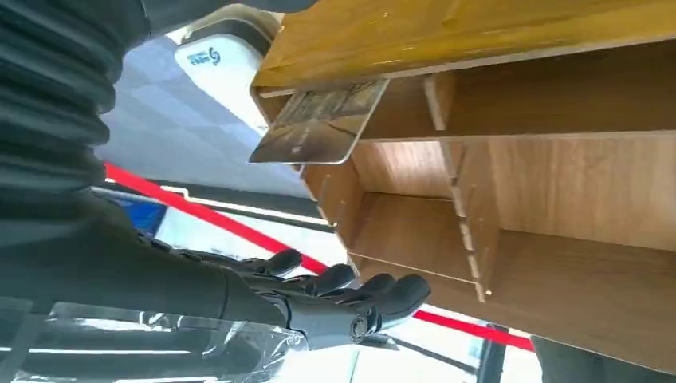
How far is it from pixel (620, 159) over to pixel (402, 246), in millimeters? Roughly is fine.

126

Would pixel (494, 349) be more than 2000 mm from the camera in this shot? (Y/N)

Y

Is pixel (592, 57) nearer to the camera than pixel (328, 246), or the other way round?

pixel (592, 57)

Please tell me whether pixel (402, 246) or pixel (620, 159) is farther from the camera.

pixel (402, 246)

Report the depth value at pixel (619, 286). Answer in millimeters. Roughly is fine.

182

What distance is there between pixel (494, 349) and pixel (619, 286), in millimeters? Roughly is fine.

3223

